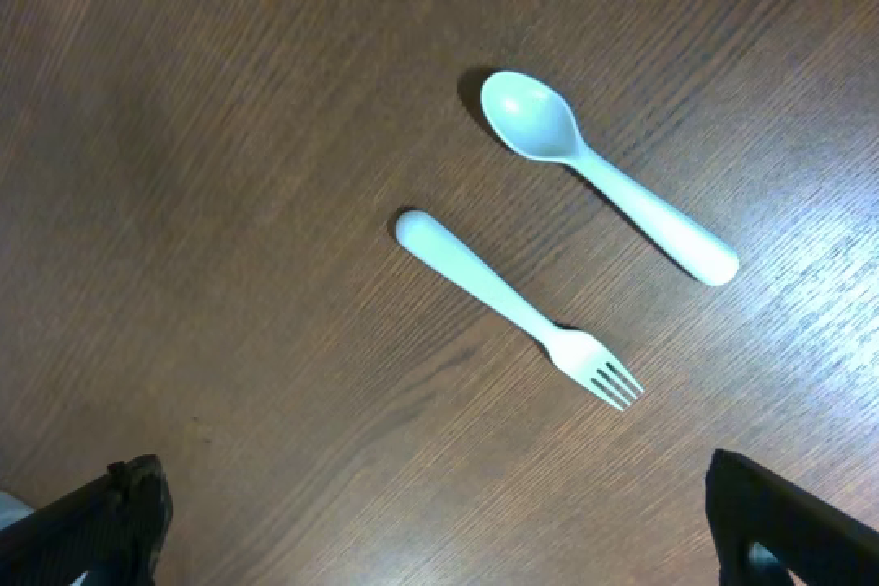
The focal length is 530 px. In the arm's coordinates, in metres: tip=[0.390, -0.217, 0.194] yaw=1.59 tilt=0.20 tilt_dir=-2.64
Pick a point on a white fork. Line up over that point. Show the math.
White fork: at (518, 310)
Where the gripper would land: (460, 266)
Offset right in the picture ≈ 0.033 m
Offset up in the picture ≈ -0.024 m
Picture right, in the arm's axes = (cos(yaw), sin(yaw)) = (cos(1.59), sin(1.59)) = (-0.019, 1.000)
Picture up, in the arm's axes = (-sin(yaw), cos(yaw)) = (-1.000, -0.019)
Move = offset right · picture right + offset up · picture up = 0.033 · (-0.019, 1.000) + (-0.024) · (-1.000, -0.019) = (0.023, 0.033) m
New position = tip + move = (0.390, -0.217) + (0.023, 0.033) = (0.413, -0.184) m
Distance to move = √(0.023² + 0.033²) = 0.040 m
Lined up before moving (within 0.02 m)? 0.040 ≥ 0.02, so no
